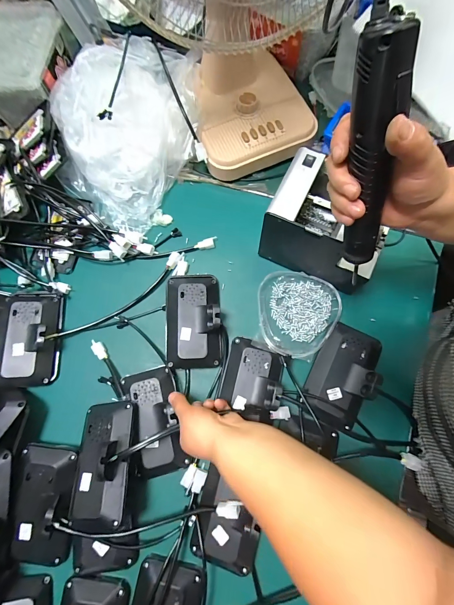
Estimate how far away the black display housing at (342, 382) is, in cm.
43.2
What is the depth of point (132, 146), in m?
0.462
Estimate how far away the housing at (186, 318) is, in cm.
46.6
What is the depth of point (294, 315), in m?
0.461
